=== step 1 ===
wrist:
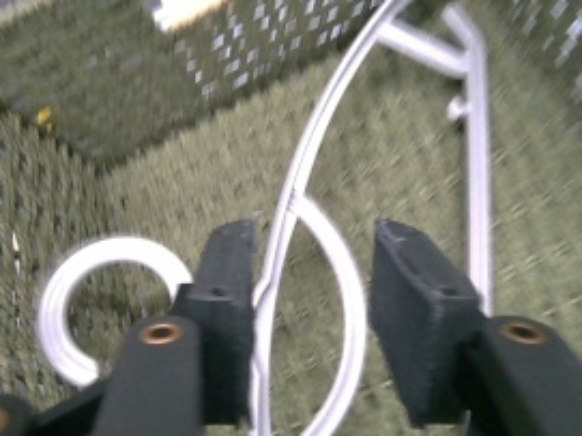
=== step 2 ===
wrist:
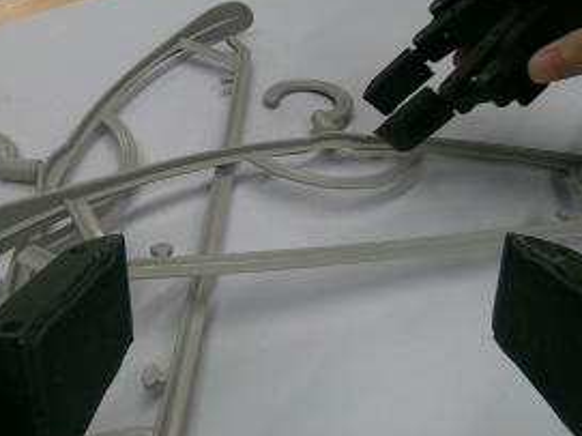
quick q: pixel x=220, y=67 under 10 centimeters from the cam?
No.

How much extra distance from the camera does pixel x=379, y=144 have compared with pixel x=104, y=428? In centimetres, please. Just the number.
13.8

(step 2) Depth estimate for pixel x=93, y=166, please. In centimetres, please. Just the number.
27.4

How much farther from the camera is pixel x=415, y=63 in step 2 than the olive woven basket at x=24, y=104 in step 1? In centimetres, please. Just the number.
6.9

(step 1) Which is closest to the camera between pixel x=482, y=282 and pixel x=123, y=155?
pixel x=482, y=282

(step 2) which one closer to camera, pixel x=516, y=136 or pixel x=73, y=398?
pixel x=73, y=398

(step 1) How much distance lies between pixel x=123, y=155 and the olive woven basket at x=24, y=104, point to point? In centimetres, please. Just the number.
6.8

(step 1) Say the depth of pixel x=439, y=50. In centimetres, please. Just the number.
23.5

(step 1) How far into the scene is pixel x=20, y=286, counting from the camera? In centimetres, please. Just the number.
17.3

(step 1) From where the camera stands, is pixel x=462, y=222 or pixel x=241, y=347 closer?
pixel x=241, y=347

